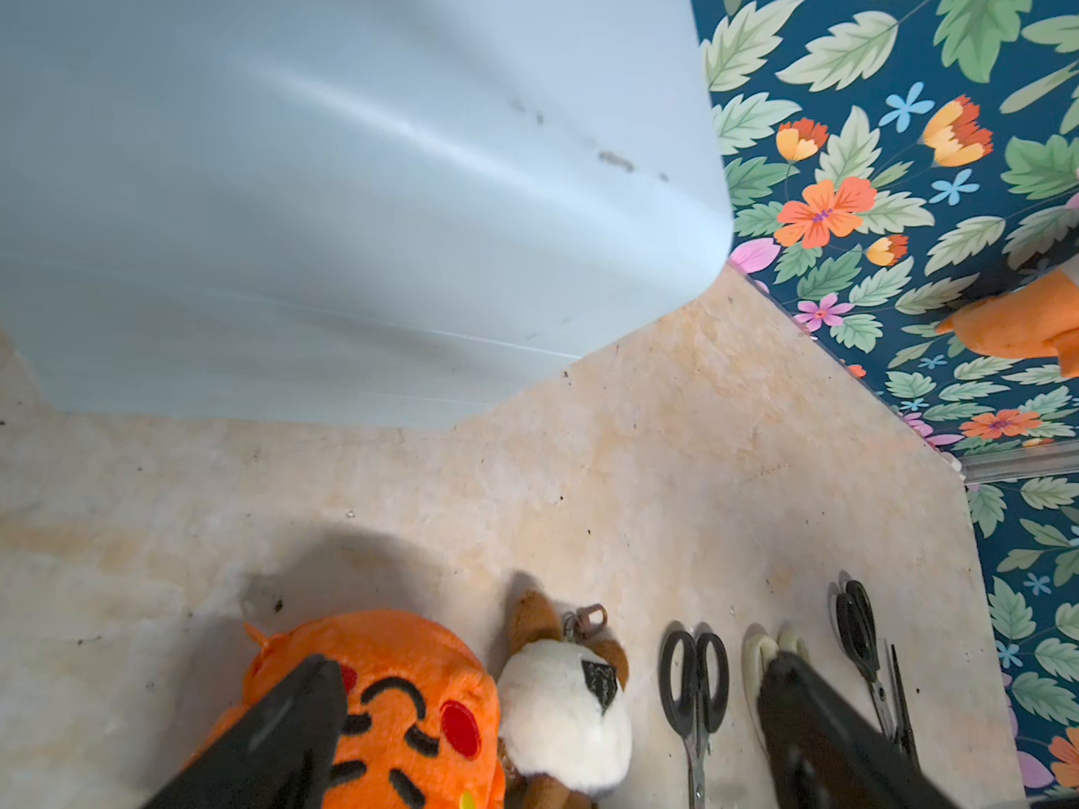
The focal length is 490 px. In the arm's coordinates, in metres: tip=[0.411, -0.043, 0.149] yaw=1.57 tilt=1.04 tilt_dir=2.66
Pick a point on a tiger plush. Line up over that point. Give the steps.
Tiger plush: pixel (405, 708)
Where the gripper would land: (397, 655)
Error right in the picture ≈ 0.003 m
Error up in the picture ≈ -0.014 m
Picture right, in the arm's axes = (cos(yaw), sin(yaw)) = (cos(1.57), sin(1.57)) = (0.001, 1.000)
Picture up, in the arm's axes = (-sin(yaw), cos(yaw)) = (-1.000, 0.001)
Move = error right × picture right + error up × picture up = 0.003 × (0.001, 1.000) + (-0.014) × (-1.000, 0.001) = (0.014, 0.003) m
Goal = tip + move = (0.411, -0.043) + (0.014, 0.003) = (0.425, -0.040) m
Distance to move = √(0.014² + 0.003²) = 0.014 m
Already lined up (within 0.02 m)? 0.014 < 0.02, so yes
